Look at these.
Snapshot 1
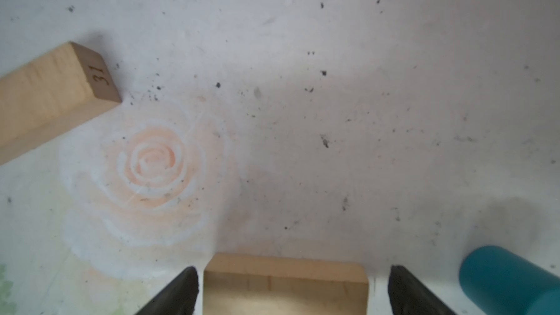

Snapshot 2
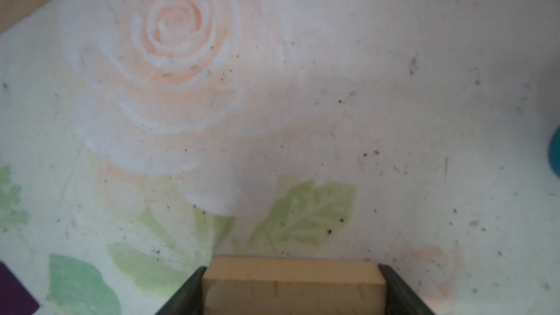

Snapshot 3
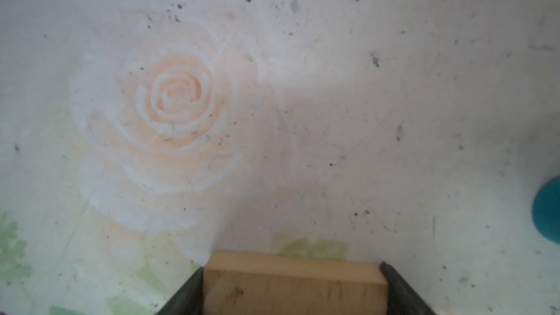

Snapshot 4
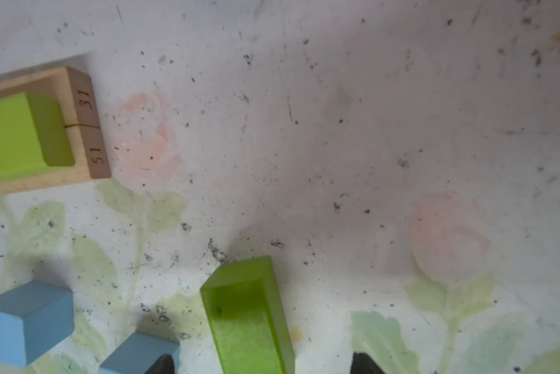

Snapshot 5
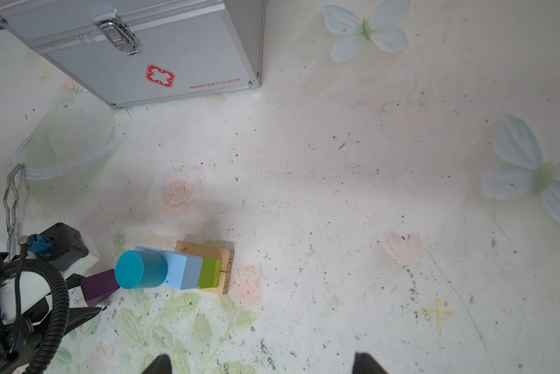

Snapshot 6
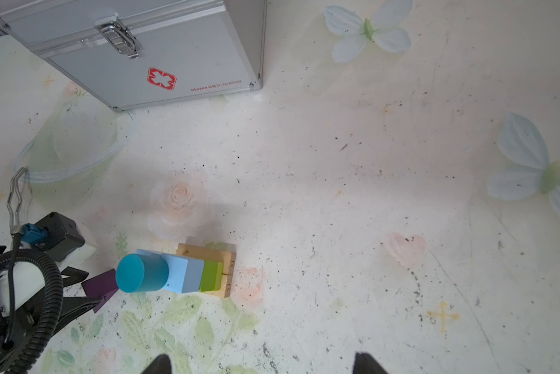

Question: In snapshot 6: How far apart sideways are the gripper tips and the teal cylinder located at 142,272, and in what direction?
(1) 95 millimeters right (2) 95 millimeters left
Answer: 2

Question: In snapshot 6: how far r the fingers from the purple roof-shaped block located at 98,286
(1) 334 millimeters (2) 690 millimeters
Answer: 1

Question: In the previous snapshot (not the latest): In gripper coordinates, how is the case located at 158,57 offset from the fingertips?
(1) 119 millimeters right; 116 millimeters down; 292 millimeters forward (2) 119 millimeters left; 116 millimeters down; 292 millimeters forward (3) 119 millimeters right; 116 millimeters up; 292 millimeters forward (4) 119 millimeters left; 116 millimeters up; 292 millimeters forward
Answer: 4

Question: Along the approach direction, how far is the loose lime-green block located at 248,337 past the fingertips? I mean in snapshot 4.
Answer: 19 millimeters

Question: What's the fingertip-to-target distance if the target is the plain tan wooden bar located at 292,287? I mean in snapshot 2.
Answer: 11 millimeters

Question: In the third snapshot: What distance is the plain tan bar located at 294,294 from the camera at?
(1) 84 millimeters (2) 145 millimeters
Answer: 1

